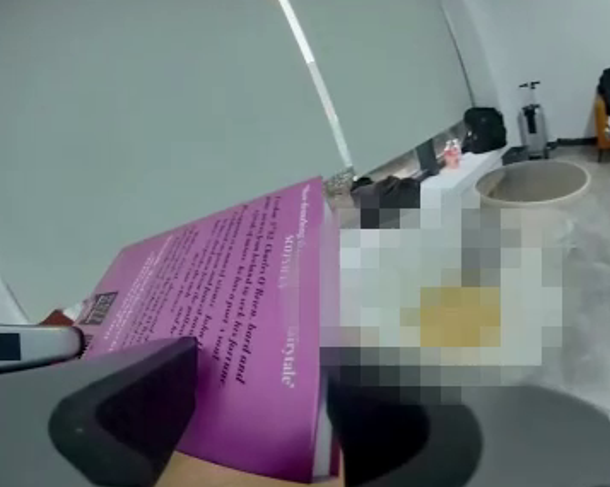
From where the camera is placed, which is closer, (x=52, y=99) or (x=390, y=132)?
(x=52, y=99)

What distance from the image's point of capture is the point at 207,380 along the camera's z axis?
97mm

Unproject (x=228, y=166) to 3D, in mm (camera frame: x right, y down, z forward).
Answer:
(-337, -341, 1072)

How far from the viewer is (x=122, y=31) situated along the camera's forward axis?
2.306 feet

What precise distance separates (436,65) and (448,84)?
7.83 inches

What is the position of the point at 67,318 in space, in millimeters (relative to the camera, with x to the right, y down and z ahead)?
(-756, 270, 619)

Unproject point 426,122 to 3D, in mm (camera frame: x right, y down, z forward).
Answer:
(897, -846, 1693)

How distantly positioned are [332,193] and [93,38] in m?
1.524

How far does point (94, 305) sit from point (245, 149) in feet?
3.500

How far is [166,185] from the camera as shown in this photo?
0.954m

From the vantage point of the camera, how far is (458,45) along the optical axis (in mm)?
1830

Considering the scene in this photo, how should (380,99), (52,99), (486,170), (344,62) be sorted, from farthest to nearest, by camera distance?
(486,170)
(380,99)
(344,62)
(52,99)

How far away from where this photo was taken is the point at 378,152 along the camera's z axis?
4.896 ft

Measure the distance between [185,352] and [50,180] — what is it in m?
1.173

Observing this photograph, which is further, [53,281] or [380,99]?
[380,99]

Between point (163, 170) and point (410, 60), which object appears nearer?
point (163, 170)

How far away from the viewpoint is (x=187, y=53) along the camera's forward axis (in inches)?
34.23

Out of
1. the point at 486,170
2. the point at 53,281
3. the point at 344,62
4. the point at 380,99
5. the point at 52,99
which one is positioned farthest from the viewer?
the point at 486,170

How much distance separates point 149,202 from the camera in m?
0.931

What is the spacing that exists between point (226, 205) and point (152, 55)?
75.0 cm

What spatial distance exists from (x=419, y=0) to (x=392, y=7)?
452 millimetres

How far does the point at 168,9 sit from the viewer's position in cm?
77.2

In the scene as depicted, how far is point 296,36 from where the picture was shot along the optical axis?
1.100 m
